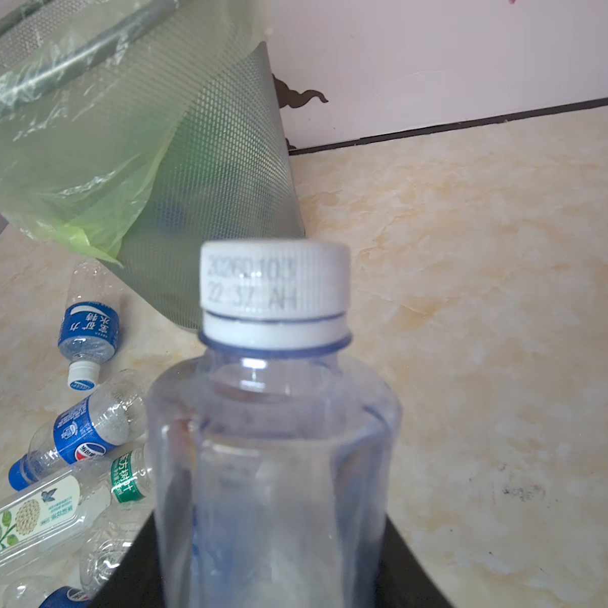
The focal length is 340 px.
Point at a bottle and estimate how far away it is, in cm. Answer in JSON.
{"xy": [102, 423], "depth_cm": 32.0}
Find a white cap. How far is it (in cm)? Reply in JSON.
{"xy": [84, 370], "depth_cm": 37.8}
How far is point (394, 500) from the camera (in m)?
0.265
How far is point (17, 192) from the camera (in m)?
0.201
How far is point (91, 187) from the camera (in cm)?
20.5
